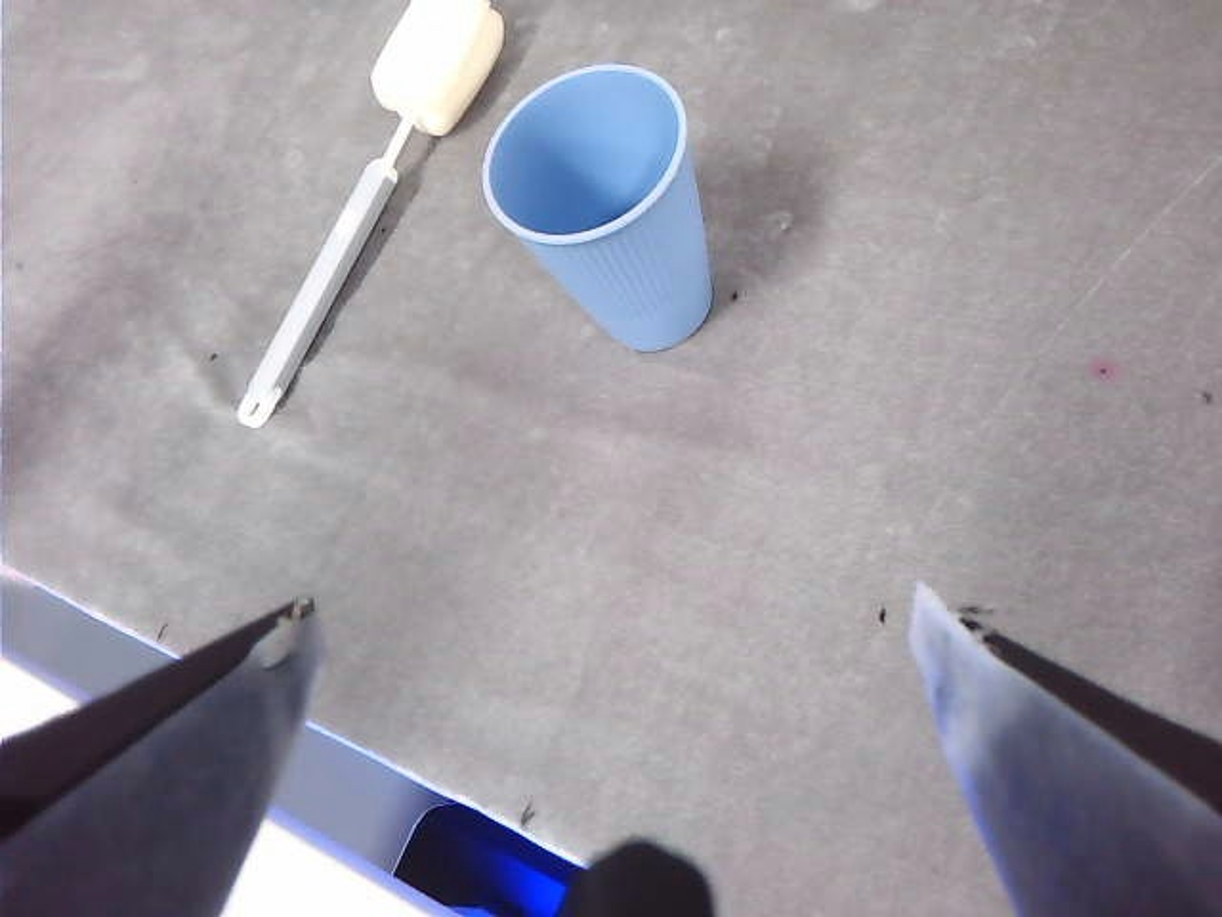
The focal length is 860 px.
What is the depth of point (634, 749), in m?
0.346
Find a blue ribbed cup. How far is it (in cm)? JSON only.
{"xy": [587, 163], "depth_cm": 37.9}
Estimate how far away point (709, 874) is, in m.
0.090
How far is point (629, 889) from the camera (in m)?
0.079
